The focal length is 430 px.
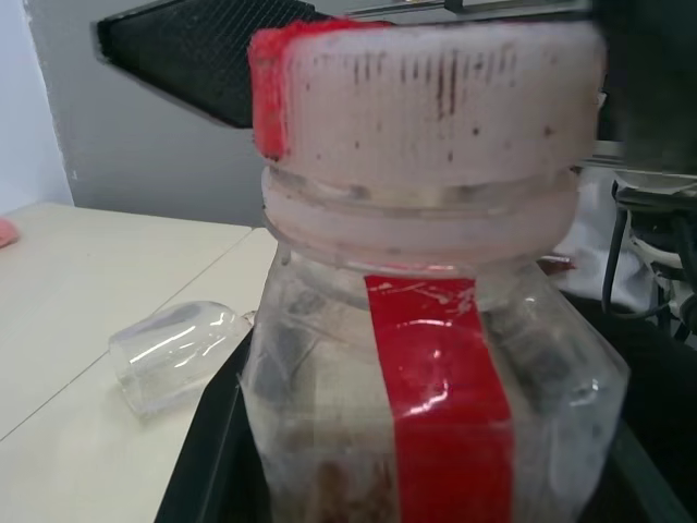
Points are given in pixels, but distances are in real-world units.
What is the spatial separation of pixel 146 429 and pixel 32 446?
0.223 feet

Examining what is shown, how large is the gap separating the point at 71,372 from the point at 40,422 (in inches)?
1.95

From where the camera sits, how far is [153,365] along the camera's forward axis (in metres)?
0.287

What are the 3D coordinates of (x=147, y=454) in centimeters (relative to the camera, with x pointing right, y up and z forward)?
(-12.4, -11.8, 26.1)

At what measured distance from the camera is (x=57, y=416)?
0.939 feet

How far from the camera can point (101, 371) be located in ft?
1.074

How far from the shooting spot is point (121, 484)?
243mm

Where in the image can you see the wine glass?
[174, 354]

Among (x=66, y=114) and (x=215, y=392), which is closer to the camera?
(x=215, y=392)

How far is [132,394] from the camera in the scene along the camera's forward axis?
285mm

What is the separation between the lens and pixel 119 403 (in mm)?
297

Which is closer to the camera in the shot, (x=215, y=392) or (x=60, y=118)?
(x=215, y=392)

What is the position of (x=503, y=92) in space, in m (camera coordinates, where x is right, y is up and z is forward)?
(0.022, 0.025, 0.062)

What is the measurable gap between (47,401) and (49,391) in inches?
0.42

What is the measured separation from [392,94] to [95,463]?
0.952 feet

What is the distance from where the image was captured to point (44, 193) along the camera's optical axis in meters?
0.711

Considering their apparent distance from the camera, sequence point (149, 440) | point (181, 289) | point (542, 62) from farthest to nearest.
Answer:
point (181, 289)
point (149, 440)
point (542, 62)

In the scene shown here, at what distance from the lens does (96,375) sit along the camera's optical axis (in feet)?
1.061
